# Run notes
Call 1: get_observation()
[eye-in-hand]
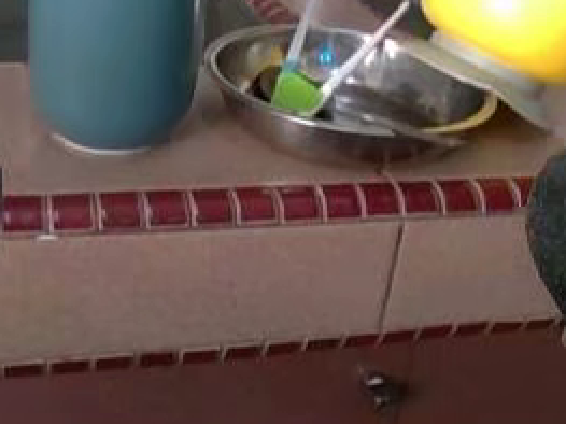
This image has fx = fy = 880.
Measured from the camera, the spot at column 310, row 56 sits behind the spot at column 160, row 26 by 12.3 cm.
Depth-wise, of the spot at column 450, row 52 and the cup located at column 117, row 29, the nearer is the cup located at column 117, row 29.
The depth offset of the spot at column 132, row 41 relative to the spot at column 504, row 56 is -8.8 cm.
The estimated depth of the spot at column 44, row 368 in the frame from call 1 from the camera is 37.5 cm.
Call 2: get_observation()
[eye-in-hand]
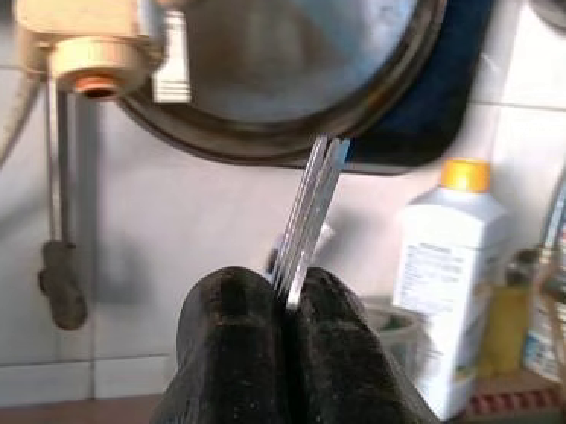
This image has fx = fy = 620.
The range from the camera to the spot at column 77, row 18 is 25.0 cm.
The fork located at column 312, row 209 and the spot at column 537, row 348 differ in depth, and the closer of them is the fork located at column 312, row 209.
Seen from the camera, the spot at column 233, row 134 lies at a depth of 44.4 cm.
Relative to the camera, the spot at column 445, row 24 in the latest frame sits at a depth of 49.0 cm.
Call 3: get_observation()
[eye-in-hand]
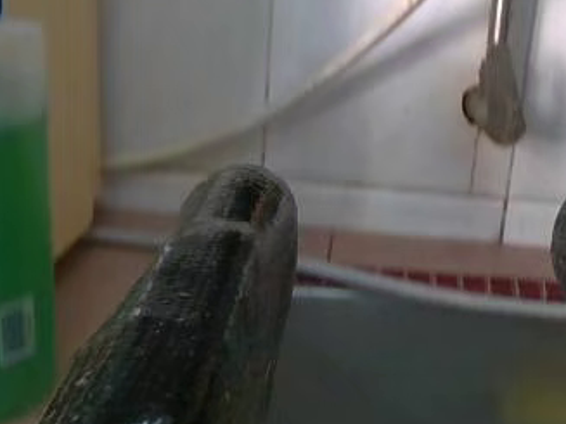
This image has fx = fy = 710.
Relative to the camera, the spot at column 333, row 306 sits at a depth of 47.1 cm.
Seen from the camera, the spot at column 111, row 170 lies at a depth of 54.4 cm.
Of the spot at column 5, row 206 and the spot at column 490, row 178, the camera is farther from the spot at column 490, row 178.
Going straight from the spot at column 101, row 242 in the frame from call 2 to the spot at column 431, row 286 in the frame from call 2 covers 27.5 cm.
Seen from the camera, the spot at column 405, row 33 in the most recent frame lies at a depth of 48.8 cm.
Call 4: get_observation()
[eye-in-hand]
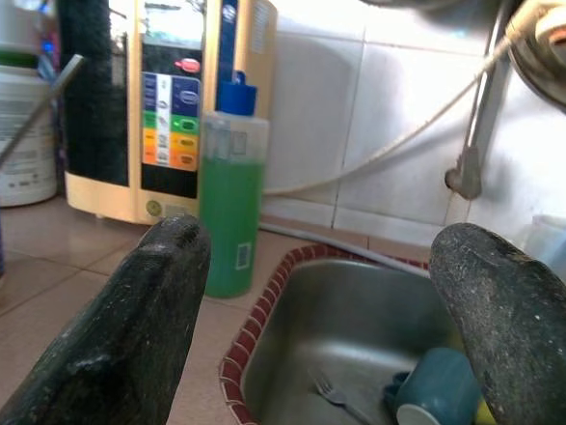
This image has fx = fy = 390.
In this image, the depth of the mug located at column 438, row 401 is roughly 40.8 cm.
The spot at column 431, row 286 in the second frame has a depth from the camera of 52.4 cm.
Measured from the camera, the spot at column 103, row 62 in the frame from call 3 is 51.9 cm away.
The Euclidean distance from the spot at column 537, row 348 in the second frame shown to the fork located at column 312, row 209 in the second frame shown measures 63.4 cm.
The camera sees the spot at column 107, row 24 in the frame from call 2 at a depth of 25.4 cm.
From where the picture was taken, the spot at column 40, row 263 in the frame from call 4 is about 39.5 cm away.
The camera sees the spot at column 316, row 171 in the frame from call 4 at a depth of 57.9 cm.
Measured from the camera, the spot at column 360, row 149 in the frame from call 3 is 52.2 cm away.
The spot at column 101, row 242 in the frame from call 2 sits 47.4 cm from the camera.
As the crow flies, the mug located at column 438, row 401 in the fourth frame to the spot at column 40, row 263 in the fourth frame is 43.5 cm.
